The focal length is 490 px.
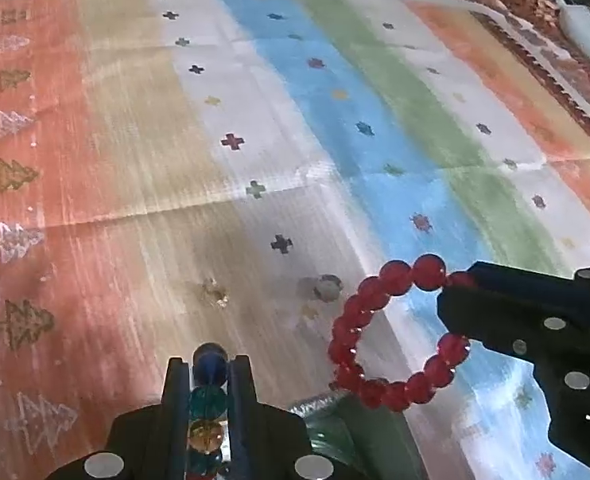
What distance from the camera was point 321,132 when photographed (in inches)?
18.21

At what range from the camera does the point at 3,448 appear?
216 mm

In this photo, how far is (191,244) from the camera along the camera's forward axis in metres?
0.348

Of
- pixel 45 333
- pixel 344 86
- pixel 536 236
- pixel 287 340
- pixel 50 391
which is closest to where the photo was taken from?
pixel 50 391

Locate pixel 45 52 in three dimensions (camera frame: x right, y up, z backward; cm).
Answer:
(-25.3, 20.1, -43.8)

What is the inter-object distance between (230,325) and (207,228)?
8.0 centimetres

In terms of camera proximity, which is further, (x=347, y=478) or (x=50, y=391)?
(x=50, y=391)

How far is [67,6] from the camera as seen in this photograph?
0.502 metres

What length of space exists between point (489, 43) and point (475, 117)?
0.990 feet

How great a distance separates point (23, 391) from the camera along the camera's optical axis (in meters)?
0.242

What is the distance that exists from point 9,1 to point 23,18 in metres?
0.055

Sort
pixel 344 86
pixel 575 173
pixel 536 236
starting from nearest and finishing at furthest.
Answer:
pixel 536 236 → pixel 344 86 → pixel 575 173

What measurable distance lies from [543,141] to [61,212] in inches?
23.56

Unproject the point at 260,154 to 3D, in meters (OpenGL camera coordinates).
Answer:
(-0.029, 0.075, -0.422)

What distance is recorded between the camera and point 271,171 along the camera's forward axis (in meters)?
0.412

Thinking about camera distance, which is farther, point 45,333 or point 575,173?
point 575,173

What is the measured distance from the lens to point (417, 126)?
52.1cm

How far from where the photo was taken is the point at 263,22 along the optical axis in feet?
1.899

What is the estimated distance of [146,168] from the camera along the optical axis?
1.249 ft

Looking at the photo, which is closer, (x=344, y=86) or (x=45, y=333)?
(x=45, y=333)

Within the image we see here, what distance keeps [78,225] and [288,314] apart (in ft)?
0.537

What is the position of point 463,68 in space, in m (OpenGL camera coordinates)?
(0.255, 0.248, -0.663)

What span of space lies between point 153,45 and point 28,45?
0.139m
